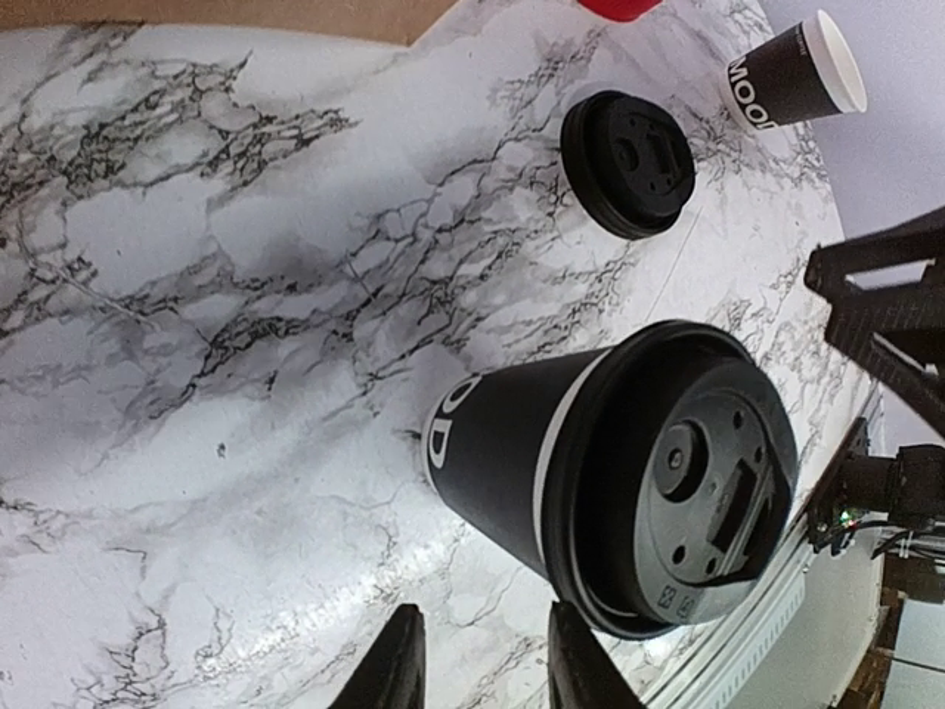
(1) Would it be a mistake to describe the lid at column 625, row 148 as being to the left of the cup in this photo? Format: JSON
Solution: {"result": "no"}
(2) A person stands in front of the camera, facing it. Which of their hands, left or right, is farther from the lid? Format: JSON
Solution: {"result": "right"}
